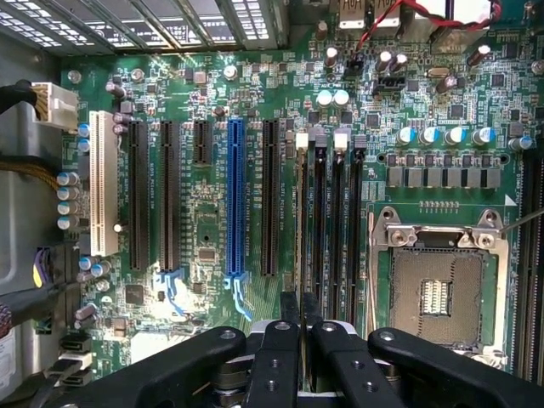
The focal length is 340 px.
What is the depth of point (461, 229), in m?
0.183
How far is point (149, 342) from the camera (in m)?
0.204
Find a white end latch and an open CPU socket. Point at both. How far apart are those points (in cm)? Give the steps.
White end latch: at (303, 142), depth ~ 17.9 cm
Open CPU socket: at (439, 293), depth ~ 18.9 cm
Gap in the image plane ~ 11.5 cm
Depth gap = 18.9 - 17.9 = 1.0 cm
Total distance = sqrt(gap in the image plane**2 + depth gap**2) = sqrt(11.5**2 + 1.0**2) = 11.5 cm
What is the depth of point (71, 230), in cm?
21.2
